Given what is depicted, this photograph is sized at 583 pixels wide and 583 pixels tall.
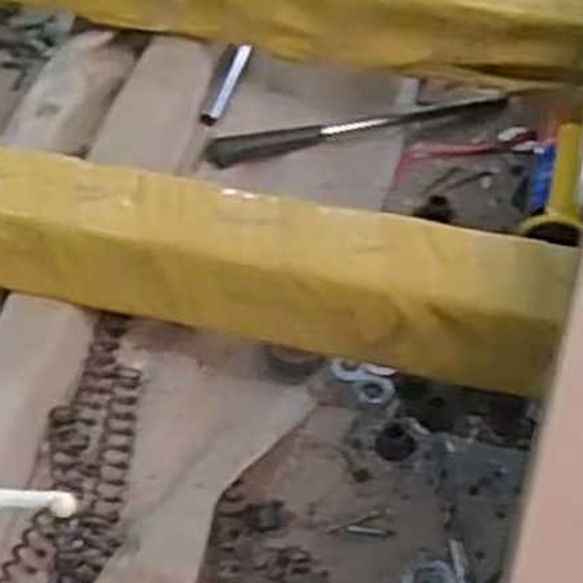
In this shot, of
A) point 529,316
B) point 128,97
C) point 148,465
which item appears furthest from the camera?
point 128,97

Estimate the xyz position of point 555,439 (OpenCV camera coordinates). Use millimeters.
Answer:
(130, 74, 519)

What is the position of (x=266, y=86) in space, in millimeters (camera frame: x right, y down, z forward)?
(-24, -188, 997)

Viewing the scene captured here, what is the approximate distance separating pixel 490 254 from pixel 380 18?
0.909ft

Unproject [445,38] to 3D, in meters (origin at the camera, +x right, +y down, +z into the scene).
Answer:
(0.122, -0.201, 0.879)

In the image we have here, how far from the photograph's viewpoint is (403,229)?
0.704 m

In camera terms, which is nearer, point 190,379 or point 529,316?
point 529,316

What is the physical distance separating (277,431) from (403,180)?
0.974 feet

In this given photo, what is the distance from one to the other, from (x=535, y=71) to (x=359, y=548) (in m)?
0.420

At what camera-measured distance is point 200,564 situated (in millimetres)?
663

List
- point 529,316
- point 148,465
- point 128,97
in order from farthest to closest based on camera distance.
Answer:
1. point 128,97
2. point 148,465
3. point 529,316

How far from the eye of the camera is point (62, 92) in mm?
919

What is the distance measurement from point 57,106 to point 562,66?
41.8 centimetres

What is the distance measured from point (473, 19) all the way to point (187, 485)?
0.439 m

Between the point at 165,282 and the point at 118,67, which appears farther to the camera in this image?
the point at 118,67

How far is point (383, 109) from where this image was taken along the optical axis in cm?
101.0

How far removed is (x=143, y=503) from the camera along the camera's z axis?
71.0 cm

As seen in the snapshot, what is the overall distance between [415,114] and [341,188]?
5.07 inches

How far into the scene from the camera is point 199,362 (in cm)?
79.7

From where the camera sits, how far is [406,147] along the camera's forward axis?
38.48 inches

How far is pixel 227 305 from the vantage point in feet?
2.363

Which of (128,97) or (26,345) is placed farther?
(128,97)

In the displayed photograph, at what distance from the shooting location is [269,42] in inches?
38.00
